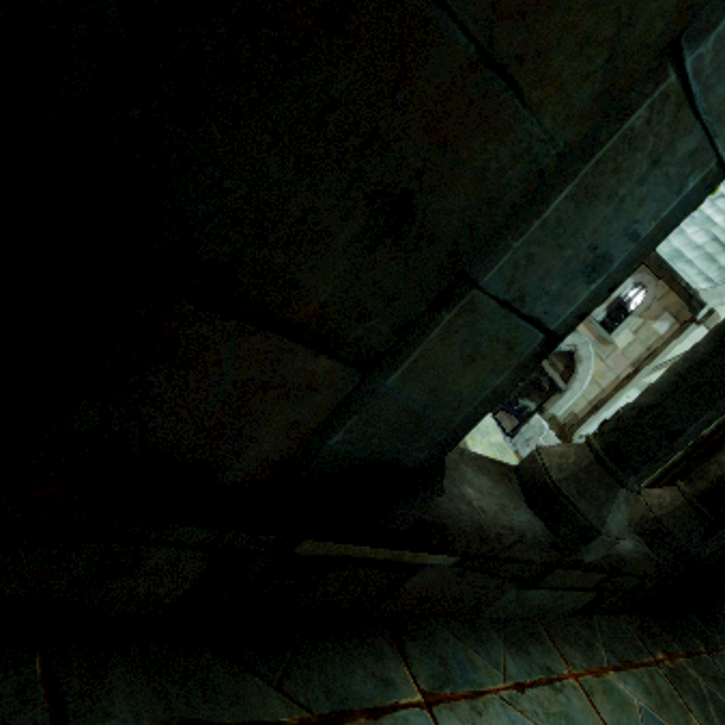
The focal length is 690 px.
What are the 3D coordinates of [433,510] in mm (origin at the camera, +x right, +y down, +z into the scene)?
(169, 343, 1532)

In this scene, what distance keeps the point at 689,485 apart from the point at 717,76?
212 centimetres

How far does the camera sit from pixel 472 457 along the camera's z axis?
6.50 ft

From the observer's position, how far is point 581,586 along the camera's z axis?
232cm

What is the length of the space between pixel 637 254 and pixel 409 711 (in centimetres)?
114

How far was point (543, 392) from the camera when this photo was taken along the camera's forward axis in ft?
81.8

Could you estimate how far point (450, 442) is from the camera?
1282 mm

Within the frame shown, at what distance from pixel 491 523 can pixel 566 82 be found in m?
1.13

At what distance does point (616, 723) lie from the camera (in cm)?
211

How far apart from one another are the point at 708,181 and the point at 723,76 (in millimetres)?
178

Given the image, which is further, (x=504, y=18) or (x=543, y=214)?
(x=543, y=214)

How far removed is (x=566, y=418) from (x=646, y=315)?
4096mm

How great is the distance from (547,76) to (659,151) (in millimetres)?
252

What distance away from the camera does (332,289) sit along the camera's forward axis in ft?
3.07

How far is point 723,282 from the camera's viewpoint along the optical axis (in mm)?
20157

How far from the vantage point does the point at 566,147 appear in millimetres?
931

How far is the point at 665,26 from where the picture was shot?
2.84 ft

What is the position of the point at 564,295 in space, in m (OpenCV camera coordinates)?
(0.34, -0.11, 1.12)

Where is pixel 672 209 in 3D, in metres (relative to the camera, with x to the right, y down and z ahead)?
(0.50, -0.24, 1.09)
